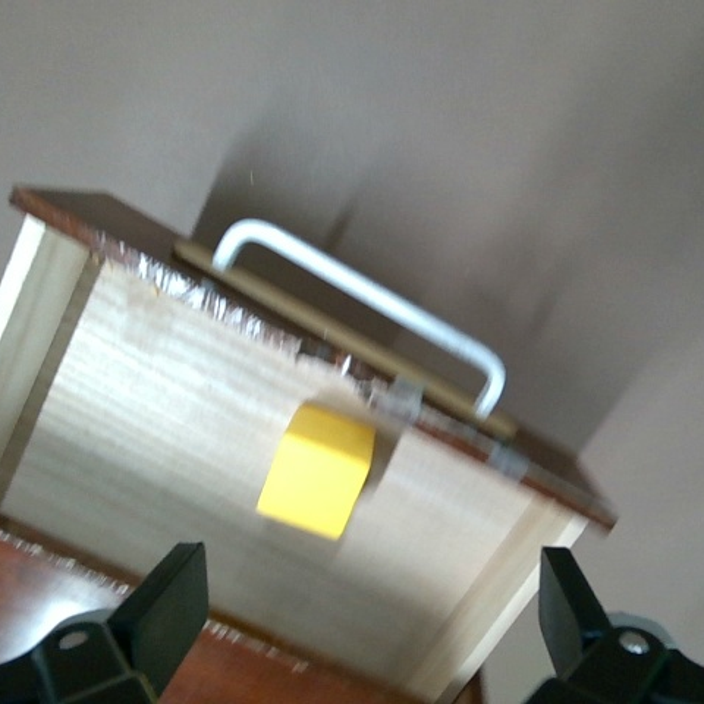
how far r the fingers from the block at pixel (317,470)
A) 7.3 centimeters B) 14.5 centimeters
B) 14.5 centimeters
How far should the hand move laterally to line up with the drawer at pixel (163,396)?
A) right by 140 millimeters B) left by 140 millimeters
B) left by 140 millimeters
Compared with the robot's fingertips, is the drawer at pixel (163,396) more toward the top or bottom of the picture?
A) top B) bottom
A) top
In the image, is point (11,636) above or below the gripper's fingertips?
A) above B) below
B) below
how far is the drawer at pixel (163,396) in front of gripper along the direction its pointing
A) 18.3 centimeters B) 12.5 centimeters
A) 18.3 centimeters
